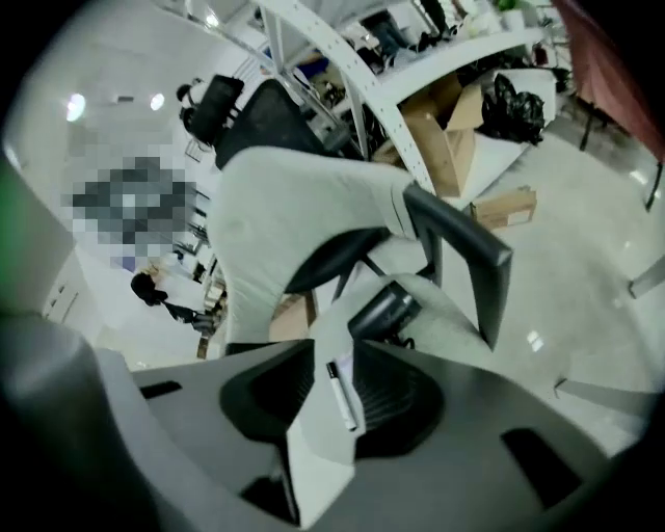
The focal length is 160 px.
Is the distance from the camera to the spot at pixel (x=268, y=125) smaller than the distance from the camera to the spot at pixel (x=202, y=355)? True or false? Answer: True
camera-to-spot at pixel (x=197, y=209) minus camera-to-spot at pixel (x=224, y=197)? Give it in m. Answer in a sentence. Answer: The distance from the camera to the spot at pixel (x=197, y=209) exceeds that to the spot at pixel (x=224, y=197) by 3.406 m.
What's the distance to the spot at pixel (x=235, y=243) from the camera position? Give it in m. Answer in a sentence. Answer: From where the picture was taken, the spot at pixel (x=235, y=243) is about 0.323 m away.
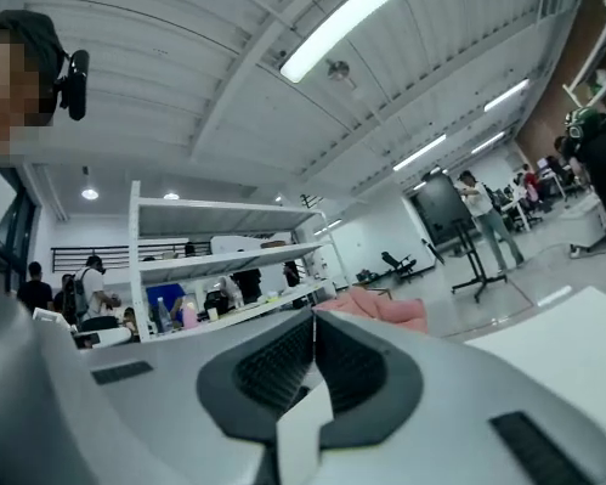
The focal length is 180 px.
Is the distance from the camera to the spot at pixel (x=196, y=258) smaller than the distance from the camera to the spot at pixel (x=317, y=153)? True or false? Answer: True
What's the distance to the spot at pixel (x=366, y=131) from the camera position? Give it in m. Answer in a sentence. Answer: From where the picture was taken, the spot at pixel (x=366, y=131) is about 2.300 m away.
